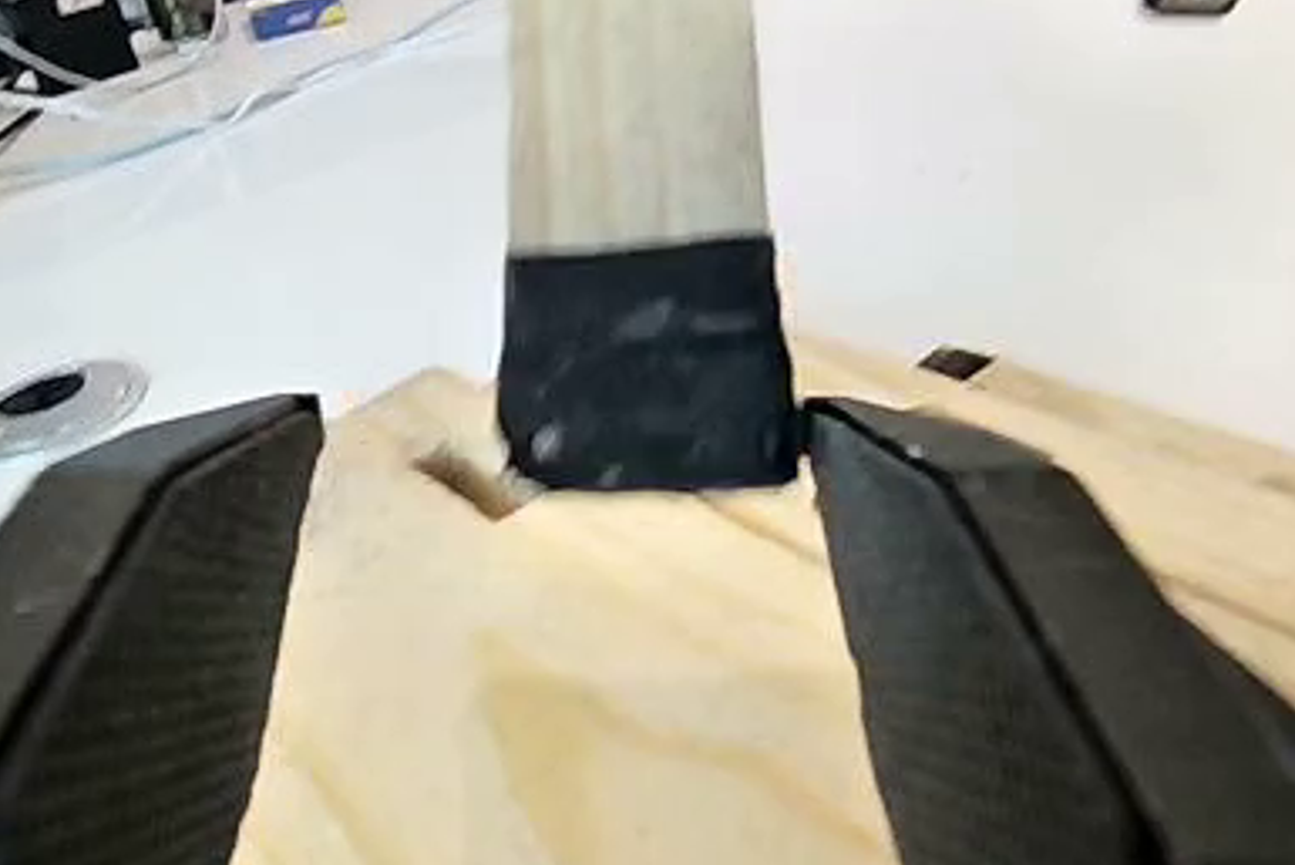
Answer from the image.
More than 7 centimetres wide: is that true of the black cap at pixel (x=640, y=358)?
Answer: no
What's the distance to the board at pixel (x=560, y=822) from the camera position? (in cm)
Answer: roughly 15 centimetres
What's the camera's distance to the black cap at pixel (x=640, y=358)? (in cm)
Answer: roughly 11 centimetres
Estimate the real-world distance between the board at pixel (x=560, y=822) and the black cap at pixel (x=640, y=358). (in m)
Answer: roughly 0.08 metres
